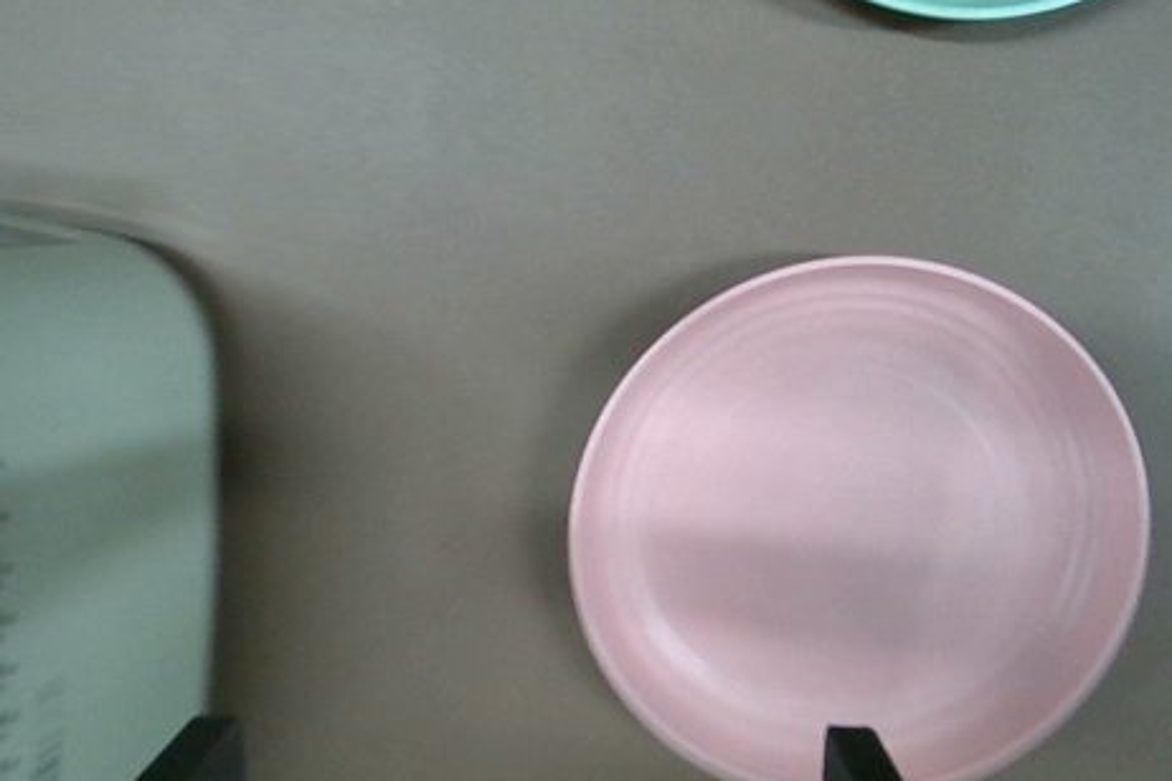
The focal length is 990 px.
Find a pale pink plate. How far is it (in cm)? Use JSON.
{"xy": [861, 523], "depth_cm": 36.3}
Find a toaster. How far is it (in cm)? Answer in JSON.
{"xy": [6, 523], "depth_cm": 23.3}
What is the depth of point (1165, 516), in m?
0.358
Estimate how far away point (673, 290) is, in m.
0.350
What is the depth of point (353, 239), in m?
0.351
